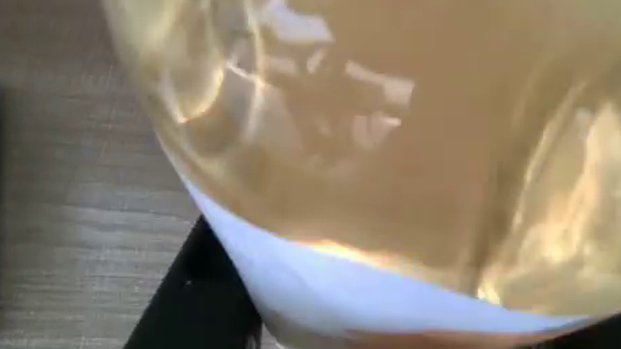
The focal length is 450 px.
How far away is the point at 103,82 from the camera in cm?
19.4

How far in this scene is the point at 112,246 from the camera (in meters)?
0.167

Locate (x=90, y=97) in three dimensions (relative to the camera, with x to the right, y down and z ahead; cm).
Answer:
(-9.2, -3.3, 19.1)

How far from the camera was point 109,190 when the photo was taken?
17.4 centimetres

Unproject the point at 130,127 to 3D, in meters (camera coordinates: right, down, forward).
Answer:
(-0.074, -0.020, 0.186)

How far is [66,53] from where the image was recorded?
20.0cm

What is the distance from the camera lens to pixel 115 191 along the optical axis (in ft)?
0.572

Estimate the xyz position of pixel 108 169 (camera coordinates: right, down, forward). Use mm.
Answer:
(-78, -2, 177)

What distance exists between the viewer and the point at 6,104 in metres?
0.188

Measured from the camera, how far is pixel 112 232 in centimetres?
16.8

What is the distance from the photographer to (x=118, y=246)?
0.167 metres

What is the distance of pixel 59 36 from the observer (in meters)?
0.203
